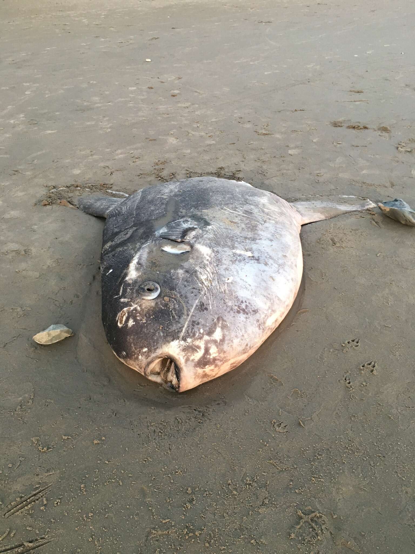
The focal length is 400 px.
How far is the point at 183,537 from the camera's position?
1954 mm

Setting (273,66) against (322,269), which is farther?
(273,66)

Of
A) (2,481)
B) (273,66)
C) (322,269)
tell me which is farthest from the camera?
(273,66)

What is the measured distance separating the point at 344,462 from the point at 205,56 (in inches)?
330

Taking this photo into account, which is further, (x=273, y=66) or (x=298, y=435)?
(x=273, y=66)

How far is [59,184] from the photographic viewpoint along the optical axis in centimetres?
482

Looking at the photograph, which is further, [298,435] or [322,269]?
[322,269]

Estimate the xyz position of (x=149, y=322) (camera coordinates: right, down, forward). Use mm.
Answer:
(-346, 271, 2363)

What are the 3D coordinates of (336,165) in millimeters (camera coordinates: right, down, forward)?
(1598, -1380, 4949)

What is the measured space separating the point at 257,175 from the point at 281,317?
252cm

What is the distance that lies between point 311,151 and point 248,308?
11.2ft

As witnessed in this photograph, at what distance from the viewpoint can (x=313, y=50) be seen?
831 cm

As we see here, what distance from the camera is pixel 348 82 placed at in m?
6.89

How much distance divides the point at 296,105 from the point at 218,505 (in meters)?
5.89

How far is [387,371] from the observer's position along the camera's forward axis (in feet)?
8.80

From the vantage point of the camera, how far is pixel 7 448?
7.70ft

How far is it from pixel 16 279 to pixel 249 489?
8.50 ft

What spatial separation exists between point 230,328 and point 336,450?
36.2 inches

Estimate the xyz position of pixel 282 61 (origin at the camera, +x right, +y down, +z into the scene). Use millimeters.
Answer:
(1478, -4243, 7879)

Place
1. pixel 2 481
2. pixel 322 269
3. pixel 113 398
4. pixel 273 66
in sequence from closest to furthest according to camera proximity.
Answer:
pixel 2 481 < pixel 113 398 < pixel 322 269 < pixel 273 66

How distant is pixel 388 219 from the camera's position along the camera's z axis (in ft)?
13.3

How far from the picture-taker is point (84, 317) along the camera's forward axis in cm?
316

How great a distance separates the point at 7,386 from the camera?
2695mm
